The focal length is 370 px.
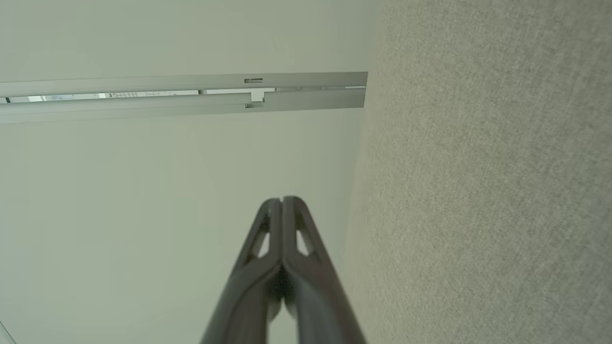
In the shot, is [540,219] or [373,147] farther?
[373,147]

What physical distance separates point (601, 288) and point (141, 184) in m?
0.752

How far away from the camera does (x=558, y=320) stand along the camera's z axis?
0.541 ft

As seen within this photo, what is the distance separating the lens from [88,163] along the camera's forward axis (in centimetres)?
70.2

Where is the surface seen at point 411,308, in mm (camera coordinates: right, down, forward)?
(82, 107, 299)

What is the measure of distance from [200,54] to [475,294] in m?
0.580

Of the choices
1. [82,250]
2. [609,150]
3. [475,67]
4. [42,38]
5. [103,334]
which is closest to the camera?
[609,150]

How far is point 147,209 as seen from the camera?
785mm

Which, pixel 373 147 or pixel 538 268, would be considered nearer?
pixel 538 268

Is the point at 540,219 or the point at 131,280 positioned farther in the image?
the point at 131,280

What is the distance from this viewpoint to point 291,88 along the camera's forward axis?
716mm

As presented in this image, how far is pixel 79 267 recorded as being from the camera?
2.738 feet

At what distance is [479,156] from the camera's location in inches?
8.26

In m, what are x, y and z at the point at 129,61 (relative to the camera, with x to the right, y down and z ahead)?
(-0.303, -0.192, 0.626)

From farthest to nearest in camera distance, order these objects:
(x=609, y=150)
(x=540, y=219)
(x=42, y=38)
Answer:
(x=42, y=38) → (x=540, y=219) → (x=609, y=150)

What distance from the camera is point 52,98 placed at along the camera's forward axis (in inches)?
24.77

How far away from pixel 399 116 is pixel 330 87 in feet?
1.420

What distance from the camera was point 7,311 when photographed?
86.9 centimetres

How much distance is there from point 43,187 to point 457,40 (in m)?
0.789

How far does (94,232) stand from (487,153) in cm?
82.2

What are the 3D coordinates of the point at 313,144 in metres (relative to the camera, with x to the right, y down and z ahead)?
(0.017, -0.057, 0.785)

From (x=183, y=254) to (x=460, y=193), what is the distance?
77.1 centimetres

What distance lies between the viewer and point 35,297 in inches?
33.84
